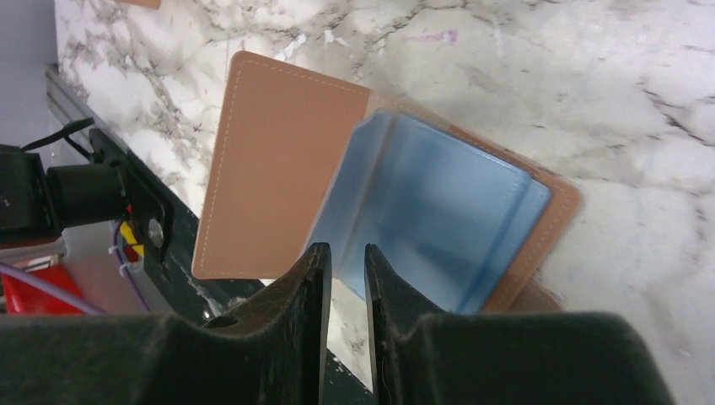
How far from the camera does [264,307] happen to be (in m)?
0.08

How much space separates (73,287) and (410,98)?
0.72 meters

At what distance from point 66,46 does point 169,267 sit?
1.109 ft

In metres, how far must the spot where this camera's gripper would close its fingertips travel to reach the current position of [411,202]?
0.04

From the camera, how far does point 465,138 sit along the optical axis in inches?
6.03

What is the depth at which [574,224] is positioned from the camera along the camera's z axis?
0.442ft

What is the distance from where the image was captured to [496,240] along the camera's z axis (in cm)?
14.5

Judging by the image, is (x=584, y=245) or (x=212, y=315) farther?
(x=212, y=315)

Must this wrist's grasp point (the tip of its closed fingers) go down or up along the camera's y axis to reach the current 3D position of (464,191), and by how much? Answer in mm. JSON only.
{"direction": "up", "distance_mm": 24}

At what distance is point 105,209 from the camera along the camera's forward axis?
0.37 m

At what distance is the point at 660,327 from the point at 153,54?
38.7cm

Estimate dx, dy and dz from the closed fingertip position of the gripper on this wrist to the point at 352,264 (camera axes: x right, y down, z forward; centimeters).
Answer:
(0.1, 1.1, 3.5)

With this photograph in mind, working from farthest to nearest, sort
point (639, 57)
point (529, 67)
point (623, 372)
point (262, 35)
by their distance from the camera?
point (262, 35) → point (529, 67) → point (639, 57) → point (623, 372)

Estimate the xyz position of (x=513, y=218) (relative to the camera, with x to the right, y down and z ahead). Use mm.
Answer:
(59, 5, 141)

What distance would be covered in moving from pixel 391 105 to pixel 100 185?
0.34m

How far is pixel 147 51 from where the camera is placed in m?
0.33

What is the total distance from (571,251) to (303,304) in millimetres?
106

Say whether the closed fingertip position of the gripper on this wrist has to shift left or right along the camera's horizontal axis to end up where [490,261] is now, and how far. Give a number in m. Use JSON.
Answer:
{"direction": "right", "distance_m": 0.058}

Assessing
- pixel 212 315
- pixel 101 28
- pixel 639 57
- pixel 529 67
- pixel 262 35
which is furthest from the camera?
pixel 101 28

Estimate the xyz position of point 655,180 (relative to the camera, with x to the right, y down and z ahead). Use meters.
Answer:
(0.096, -0.008, 0.118)

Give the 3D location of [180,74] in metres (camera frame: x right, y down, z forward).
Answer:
(-0.145, -0.106, 0.295)

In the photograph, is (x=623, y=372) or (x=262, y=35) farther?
(x=262, y=35)

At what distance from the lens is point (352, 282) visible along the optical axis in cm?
19.4

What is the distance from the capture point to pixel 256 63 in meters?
0.14

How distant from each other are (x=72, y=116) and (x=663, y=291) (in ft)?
2.08

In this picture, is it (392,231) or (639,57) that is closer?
(639,57)

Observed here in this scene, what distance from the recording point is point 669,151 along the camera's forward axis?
0.11 metres
